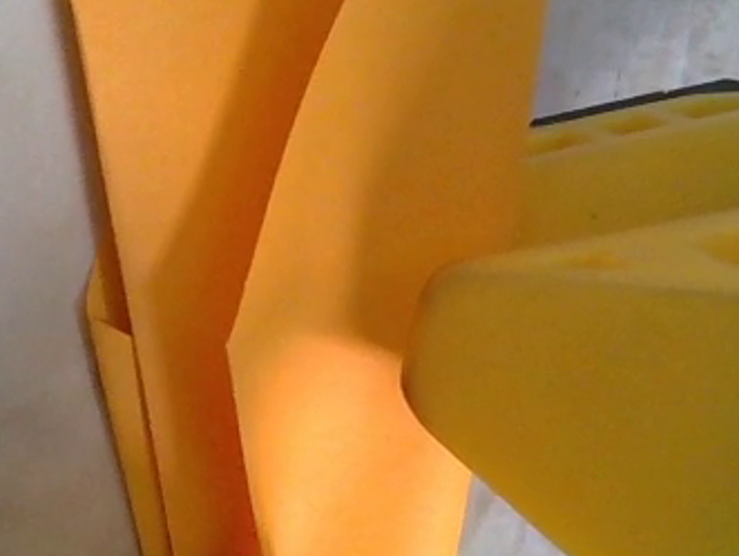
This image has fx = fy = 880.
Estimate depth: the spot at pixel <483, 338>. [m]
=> 0.08 metres
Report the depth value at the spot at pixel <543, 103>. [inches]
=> 7 inches
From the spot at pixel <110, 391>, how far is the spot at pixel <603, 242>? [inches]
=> 2 inches
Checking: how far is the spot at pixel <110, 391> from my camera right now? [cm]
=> 8 centimetres
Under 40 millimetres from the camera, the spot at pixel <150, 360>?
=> no
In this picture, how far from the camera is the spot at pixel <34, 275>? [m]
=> 0.07 metres
